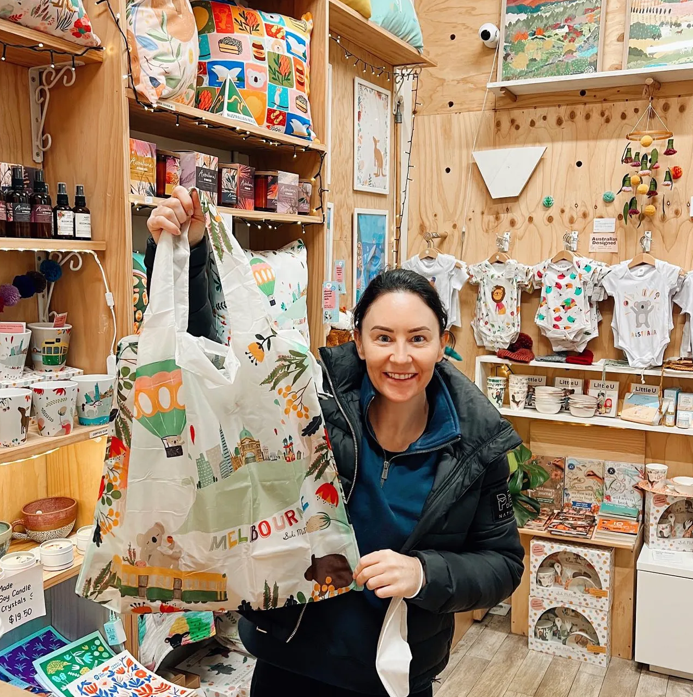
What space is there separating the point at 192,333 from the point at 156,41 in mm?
848

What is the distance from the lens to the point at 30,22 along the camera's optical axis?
4.96 ft

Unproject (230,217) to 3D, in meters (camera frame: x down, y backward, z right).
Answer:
(-0.37, -2.06, -0.33)

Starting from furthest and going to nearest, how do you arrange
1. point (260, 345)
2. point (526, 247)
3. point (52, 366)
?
point (526, 247) → point (52, 366) → point (260, 345)

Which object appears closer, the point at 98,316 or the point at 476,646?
the point at 98,316

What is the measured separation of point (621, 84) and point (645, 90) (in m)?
0.11

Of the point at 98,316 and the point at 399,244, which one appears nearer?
the point at 98,316

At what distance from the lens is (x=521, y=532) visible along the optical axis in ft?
10.8

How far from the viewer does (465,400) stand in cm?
139

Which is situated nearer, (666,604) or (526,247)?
(666,604)

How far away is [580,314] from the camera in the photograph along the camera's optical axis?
3.33m

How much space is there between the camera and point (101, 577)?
3.82 ft

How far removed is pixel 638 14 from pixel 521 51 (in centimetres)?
52

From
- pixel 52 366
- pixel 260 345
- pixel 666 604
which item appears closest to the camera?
pixel 260 345

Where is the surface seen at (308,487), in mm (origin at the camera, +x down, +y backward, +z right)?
(234, -1222, -63)

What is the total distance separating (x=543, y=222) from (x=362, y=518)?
8.40 feet

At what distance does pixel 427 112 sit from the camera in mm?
3790

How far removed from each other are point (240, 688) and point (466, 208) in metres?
2.49

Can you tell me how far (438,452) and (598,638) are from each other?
7.34ft

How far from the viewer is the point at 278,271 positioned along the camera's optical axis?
7.63 ft

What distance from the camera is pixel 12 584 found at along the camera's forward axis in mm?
1511

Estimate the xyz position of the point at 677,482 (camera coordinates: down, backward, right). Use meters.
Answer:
(0.58, -3.16, 1.44)

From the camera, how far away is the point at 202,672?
236 cm
